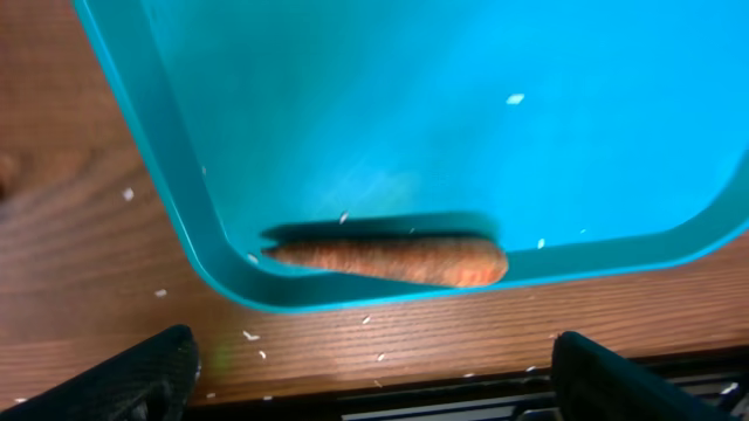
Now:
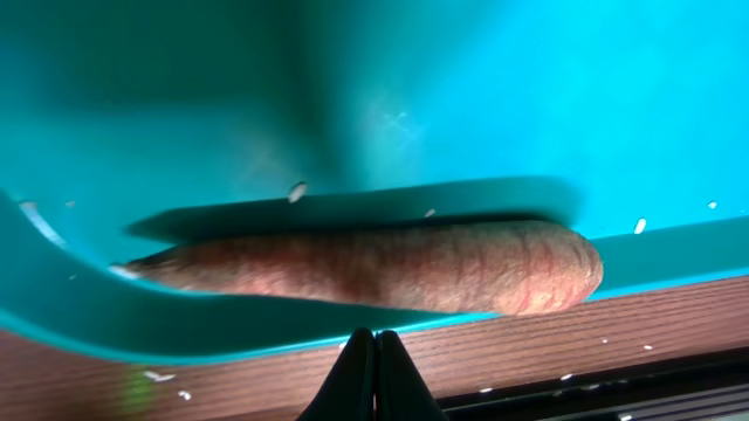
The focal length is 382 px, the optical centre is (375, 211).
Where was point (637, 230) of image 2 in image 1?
[539, 246]
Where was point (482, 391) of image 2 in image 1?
[465, 375]
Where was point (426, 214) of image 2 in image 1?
[411, 230]
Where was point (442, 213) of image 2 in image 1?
[419, 230]
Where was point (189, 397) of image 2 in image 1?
[264, 356]
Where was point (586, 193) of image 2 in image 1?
[500, 221]
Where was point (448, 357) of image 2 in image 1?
[436, 338]
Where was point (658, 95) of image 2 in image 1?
[523, 170]
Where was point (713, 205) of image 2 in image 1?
[582, 232]
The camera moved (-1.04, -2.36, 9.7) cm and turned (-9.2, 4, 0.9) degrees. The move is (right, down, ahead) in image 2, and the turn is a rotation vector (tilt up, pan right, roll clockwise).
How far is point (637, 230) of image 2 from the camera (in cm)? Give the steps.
Match in image 1: (539, 246)
Lens distortion: small
Corrected for the turn = (539, 246) rotated by (9.2, -4, -0.9) degrees = (508, 182)
Parallax in x = 508 - 637 = -129 px
Pixels from centre = 508 - 375 = 133 px
Depth = (focal length * move right - pixels from centre * move ahead) / parallax = (382 * (-1.04) - 133 * 9.7) / (-129) = (-397.28 - 1290.1) / (-129) = -1687.38 / (-129) = 13.1 cm
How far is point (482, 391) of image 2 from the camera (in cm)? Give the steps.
Match in image 1: (465, 375)
Lens distortion: small
Corrected for the turn = (465, 375) rotated by (9.2, -4, -0.9) degrees = (435, 304)
Parallax in y = 304 - 391 = -87 px
Pixels from centre = 304 - 211 = 93 px
Depth = (focal length * move down - pixels from centre * move ahead) / parallax = (382 * (-2.36) - 93 * 9.7) / (-87) = (-901.52 - 902.1) / (-87) = -1803.62 / (-87) = 20.7 cm
